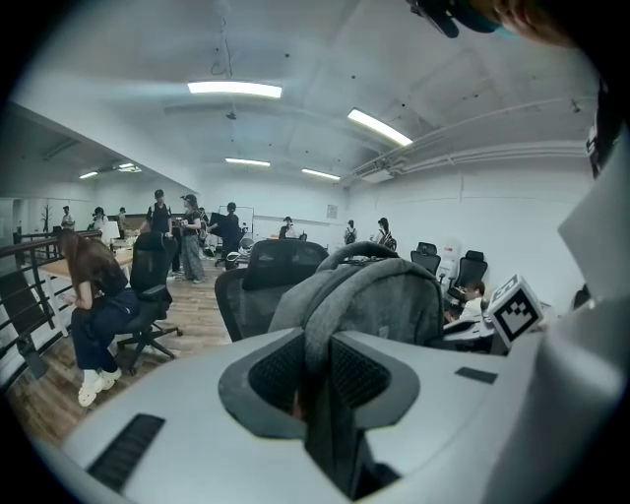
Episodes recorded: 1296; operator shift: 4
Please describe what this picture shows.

A wide-angle view shows a white-walled room with a wooden floor, where several people stand or sit among office chairs and a dark grey backpack is close to the camera behind the gripper.

I'd like the distance from the camera to the chair at 281,271. Use m. Return JSON.

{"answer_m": 0.55}

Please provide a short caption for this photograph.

Busy workspace seen through a fisheye lens

What's the camera depth reading for point 331,219 in m? Return JSON.

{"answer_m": 6.18}

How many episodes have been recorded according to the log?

1296 episodes

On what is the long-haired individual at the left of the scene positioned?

On a black office chair

